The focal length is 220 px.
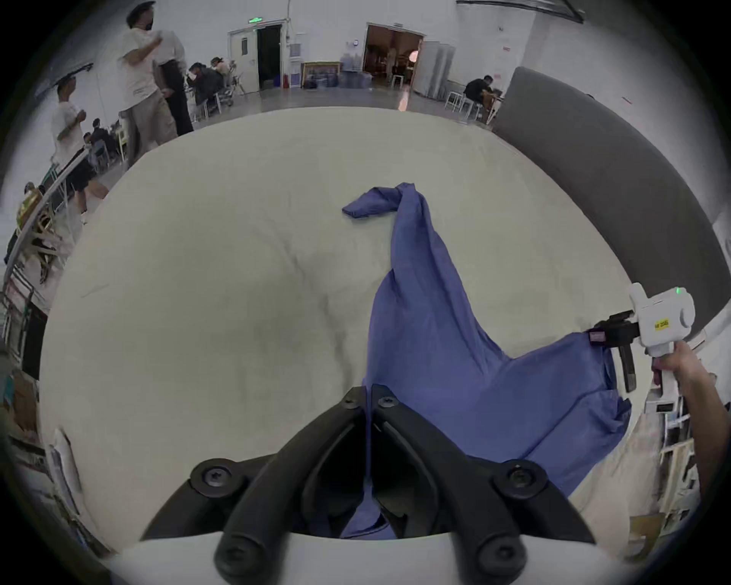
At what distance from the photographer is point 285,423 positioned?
188 mm

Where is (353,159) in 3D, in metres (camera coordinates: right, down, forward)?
(-0.029, -0.318, 0.451)

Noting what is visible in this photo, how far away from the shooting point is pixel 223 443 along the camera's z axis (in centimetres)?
16.3

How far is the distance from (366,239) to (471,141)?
79.9 cm

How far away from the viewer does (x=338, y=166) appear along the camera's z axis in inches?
16.81

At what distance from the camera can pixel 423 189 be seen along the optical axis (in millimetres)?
414

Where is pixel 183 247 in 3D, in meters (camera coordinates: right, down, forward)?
(-0.310, -0.078, 0.278)

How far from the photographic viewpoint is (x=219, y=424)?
0.172m

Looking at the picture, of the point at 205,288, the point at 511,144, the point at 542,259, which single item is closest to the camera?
the point at 205,288

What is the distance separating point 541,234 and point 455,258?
32.1 centimetres

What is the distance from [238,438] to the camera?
170mm

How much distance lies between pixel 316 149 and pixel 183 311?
0.476 meters

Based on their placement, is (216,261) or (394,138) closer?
(216,261)

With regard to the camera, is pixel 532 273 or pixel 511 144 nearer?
pixel 532 273

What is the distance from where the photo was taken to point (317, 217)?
334 mm

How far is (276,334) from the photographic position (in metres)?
0.234

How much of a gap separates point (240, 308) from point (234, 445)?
0.164 metres

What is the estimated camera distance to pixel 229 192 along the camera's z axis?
0.355 metres

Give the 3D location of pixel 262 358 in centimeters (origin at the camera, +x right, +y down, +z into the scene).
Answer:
(-11.5, 7.2, 21.9)

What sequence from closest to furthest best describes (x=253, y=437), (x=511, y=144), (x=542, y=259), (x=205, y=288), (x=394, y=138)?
(x=253, y=437) < (x=205, y=288) < (x=542, y=259) < (x=394, y=138) < (x=511, y=144)

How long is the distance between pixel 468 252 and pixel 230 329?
0.371 m

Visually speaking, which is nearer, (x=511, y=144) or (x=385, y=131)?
(x=385, y=131)

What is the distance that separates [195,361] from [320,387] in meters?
0.160
